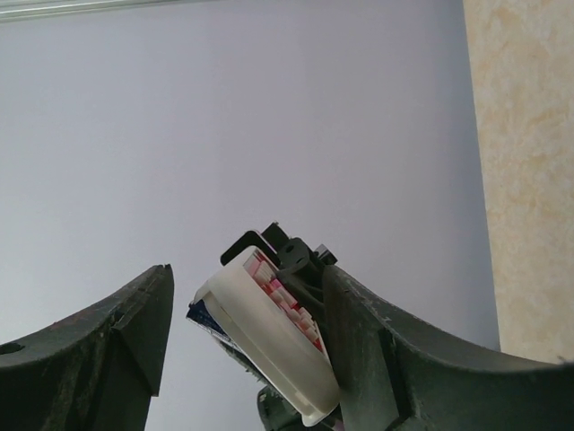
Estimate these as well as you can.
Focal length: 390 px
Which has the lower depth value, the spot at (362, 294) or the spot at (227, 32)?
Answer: spot at (362, 294)
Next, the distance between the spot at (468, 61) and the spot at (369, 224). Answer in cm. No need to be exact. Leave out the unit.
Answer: 36
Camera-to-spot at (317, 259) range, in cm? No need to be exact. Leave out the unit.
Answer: 27
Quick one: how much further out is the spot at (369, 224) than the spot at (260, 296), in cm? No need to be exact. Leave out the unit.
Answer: 61
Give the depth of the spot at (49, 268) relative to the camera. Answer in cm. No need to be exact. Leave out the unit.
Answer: 69
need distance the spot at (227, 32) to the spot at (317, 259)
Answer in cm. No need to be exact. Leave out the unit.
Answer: 61
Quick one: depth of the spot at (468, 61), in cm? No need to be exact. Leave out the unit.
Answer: 74
